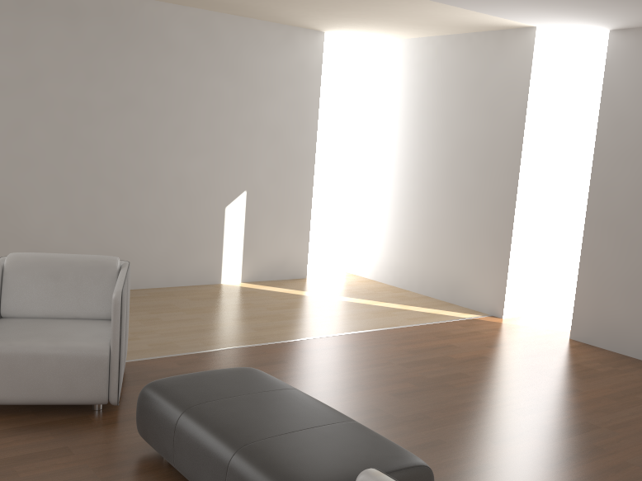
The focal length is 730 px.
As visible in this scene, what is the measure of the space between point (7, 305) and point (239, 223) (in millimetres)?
3396

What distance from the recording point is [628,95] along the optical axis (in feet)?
18.7

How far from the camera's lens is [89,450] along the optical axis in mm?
3347

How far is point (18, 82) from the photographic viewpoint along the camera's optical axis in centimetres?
586

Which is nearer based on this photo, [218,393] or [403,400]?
[218,393]

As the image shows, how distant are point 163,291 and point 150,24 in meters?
2.39

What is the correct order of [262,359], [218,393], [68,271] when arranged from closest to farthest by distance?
[218,393] < [68,271] < [262,359]

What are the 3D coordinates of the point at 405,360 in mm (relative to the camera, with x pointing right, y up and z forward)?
(594, -847, 5139)

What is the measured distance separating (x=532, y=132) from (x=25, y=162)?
4356 mm

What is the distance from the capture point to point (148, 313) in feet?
19.3

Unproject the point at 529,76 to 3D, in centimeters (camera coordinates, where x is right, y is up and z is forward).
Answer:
(182, 143, 642)

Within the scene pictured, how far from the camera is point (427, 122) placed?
7402mm

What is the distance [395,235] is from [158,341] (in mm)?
3395

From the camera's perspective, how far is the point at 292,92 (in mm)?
7450

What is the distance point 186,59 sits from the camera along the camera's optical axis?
22.0 ft

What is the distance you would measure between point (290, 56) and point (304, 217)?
166cm

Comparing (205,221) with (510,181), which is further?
(205,221)

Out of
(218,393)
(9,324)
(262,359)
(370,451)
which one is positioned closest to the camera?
(370,451)

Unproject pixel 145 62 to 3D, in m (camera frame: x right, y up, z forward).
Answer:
(-1.55, 1.58, 6.47)

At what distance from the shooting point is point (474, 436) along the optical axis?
3.87 m

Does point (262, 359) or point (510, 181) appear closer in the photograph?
point (262, 359)

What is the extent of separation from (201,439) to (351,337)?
288 centimetres

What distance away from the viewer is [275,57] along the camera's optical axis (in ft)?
23.8
